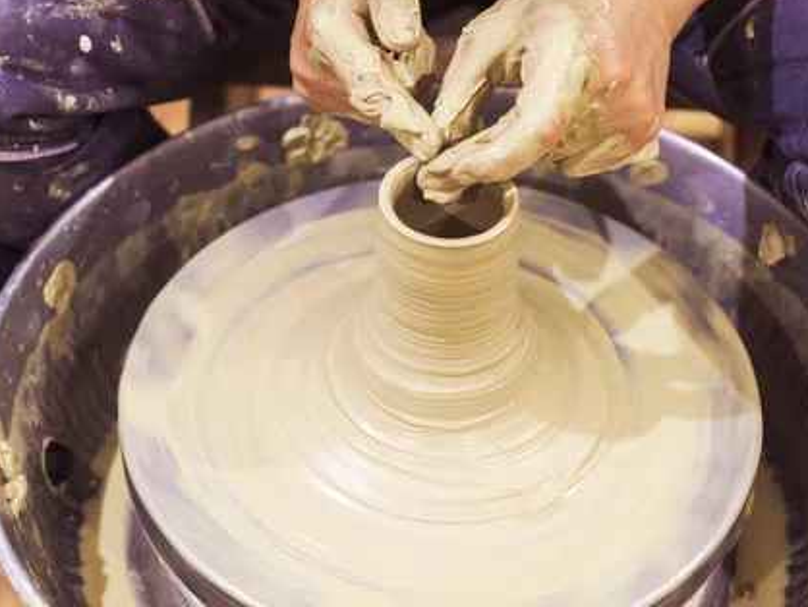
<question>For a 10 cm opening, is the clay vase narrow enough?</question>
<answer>Yes</answer>
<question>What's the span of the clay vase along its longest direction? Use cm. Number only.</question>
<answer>12.5</answer>
